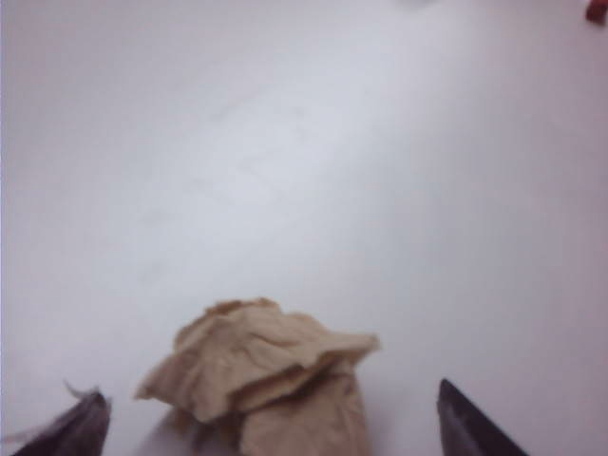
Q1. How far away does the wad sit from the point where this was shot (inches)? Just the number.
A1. 4.8

